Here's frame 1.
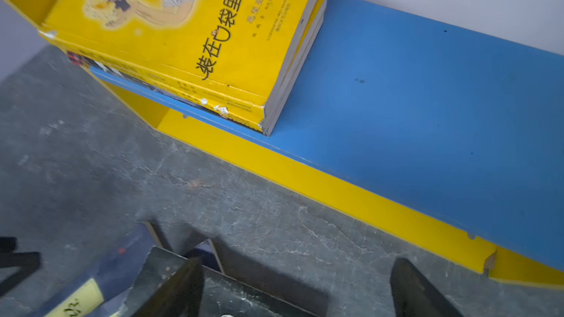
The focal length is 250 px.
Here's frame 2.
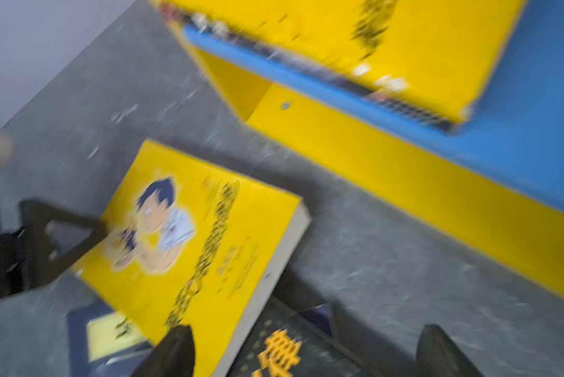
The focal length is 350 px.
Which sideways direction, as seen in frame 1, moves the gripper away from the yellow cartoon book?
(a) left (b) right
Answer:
(b)
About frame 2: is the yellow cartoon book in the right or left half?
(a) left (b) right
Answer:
(a)
